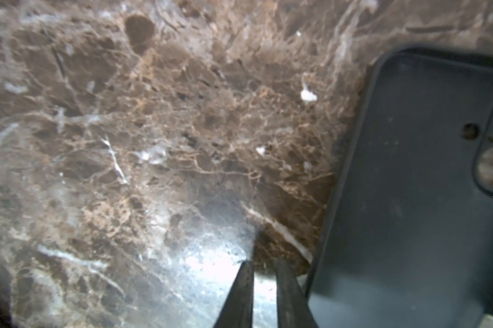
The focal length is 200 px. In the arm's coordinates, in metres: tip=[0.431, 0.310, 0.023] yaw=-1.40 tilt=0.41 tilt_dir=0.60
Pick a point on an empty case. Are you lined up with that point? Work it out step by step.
Empty case: at (413, 196)
Going straight down, the gripper lands at: (265, 263)
Gap right in the image ≈ 0.064 m
Gap up in the image ≈ 0.035 m
Image right, in the arm's axes = (cos(yaw), sin(yaw)) = (cos(-1.40), sin(-1.40)) = (0.170, -0.985)
Image up, in the arm's axes = (-sin(yaw), cos(yaw)) = (0.985, 0.170)
Move = gap right × image right + gap up × image up = 0.064 × (0.170, -0.985) + 0.035 × (0.985, 0.170) = (0.045, -0.057) m
Goal = tip + move = (0.431, 0.310) + (0.045, -0.057) = (0.476, 0.253) m
Length of the move = √(0.045² + (-0.057)²) = 0.073 m
Lined up (within 0.02 m)? 0.073 ≥ 0.02, so no
